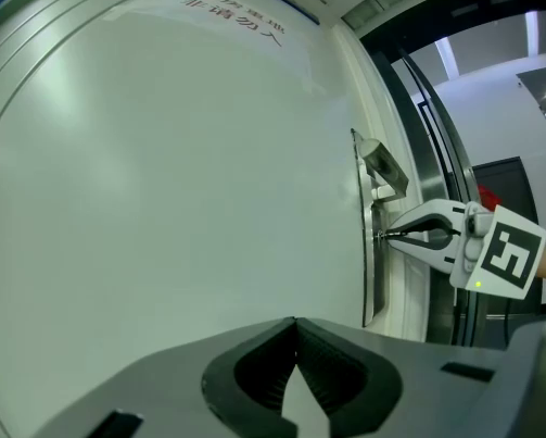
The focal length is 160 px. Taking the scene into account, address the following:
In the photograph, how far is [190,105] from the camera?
0.411ft

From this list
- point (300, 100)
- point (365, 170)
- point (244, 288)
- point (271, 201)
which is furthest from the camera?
point (365, 170)

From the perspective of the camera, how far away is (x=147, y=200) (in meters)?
0.099

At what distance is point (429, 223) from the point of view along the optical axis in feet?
0.546

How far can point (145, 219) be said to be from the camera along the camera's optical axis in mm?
97

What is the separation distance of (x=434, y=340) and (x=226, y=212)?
2.194 feet

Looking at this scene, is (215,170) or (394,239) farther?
(394,239)

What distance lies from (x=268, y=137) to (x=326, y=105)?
161mm

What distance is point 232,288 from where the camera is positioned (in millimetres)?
115

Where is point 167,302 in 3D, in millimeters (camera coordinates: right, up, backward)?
(-70, -53, -92)

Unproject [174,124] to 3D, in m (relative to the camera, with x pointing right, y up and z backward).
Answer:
(-0.080, 0.076, -0.116)

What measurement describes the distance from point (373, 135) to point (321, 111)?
0.183 m

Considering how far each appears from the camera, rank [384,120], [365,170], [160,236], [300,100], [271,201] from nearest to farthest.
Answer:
[160,236] < [271,201] < [300,100] < [365,170] < [384,120]

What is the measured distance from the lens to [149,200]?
10.0cm

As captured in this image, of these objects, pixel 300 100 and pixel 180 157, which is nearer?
pixel 180 157

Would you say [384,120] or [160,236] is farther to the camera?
[384,120]

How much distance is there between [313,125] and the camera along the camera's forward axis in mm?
207

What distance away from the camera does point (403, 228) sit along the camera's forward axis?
0.189m

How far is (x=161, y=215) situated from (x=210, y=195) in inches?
1.47

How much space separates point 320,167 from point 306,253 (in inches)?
4.28

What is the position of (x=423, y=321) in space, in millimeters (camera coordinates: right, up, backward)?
(308, -209, -214)

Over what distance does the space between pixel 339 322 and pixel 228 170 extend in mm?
201

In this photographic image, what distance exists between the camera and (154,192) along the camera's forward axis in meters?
0.102
